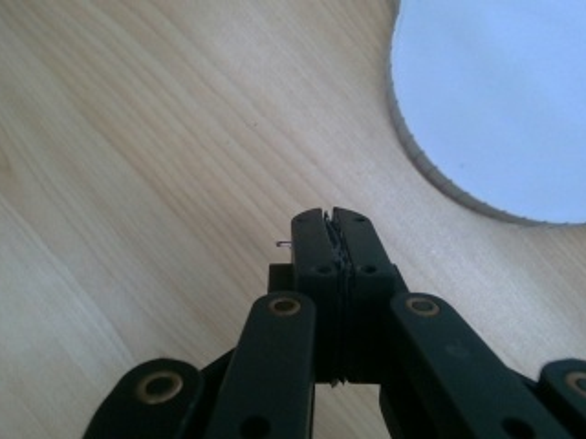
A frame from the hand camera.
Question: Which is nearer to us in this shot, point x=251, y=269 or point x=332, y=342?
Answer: point x=332, y=342

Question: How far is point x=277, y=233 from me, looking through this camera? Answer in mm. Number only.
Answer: 216

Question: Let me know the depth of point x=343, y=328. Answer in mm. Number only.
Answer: 82

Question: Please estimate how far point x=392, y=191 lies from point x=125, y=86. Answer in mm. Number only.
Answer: 165

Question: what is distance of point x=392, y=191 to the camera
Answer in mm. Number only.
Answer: 214

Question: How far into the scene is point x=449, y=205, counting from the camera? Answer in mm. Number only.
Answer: 211

